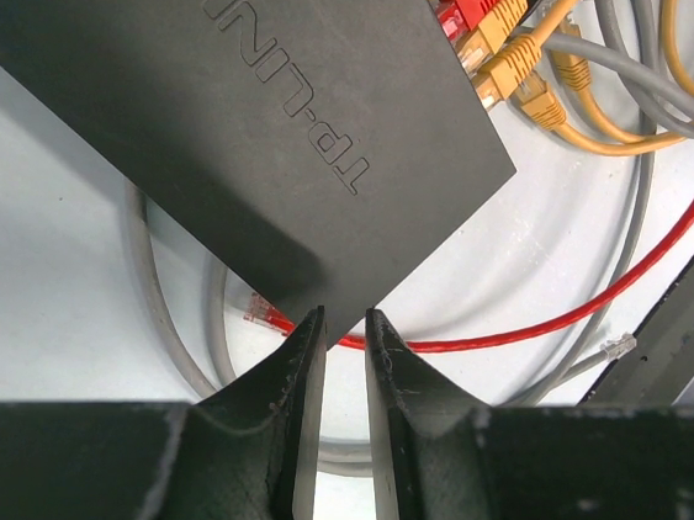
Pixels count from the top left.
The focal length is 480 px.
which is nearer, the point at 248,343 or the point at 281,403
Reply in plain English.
The point at 281,403, it seems.
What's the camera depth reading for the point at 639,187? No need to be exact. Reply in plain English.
I'd estimate 289 millimeters.
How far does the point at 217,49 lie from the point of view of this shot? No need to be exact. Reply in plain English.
Depth: 127 millimeters.
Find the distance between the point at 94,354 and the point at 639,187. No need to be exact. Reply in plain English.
Looks like 302 millimeters.
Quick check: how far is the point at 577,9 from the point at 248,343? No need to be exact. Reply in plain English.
Straight line: 213 millimeters.
